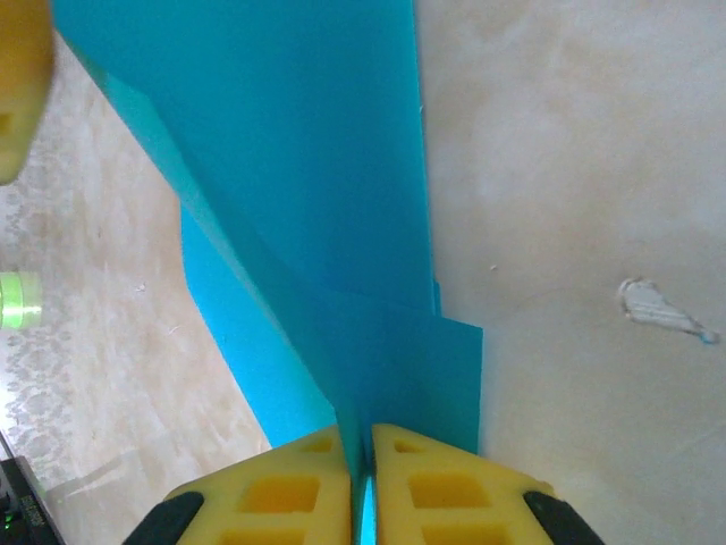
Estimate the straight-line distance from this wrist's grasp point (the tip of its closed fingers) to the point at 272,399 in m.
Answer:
0.041

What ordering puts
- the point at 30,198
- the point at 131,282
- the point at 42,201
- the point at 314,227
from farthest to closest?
the point at 30,198 → the point at 42,201 → the point at 131,282 → the point at 314,227

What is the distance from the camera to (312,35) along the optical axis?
3.71 inches

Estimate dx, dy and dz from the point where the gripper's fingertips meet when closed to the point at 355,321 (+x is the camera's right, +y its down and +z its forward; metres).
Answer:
(-0.002, -0.026, 0.000)

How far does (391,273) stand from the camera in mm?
91

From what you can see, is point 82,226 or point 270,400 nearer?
point 270,400

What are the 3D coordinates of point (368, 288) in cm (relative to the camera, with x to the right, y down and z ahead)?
(0.1, 0.2, 9.3)

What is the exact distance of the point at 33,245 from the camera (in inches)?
12.43

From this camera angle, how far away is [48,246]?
0.948ft

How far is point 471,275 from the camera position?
8.2 cm

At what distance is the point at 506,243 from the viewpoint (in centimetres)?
7.8

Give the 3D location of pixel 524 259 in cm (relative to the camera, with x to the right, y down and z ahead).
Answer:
(2.7, -0.3, 7.5)

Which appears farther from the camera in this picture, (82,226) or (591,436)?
(82,226)

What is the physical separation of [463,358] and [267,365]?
64 mm

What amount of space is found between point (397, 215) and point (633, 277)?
0.043m

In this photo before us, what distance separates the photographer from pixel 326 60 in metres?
0.094

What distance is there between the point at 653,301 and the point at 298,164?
0.233 feet

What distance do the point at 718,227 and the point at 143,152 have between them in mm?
187

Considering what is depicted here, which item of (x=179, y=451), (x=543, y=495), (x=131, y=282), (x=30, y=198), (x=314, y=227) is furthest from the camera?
(x=30, y=198)

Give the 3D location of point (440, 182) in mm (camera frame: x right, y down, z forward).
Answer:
(15, -18, 86)

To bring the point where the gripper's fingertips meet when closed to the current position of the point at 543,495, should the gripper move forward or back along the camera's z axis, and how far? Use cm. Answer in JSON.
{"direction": "back", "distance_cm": 3.0}

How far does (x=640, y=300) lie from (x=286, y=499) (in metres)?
0.062

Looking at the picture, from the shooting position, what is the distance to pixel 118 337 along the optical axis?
0.206 m

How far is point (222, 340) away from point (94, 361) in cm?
13.1

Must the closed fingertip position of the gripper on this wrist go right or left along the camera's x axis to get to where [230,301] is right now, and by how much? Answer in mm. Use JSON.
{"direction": "left", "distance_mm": 42}

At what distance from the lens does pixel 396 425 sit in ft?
0.288

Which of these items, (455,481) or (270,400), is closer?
(455,481)
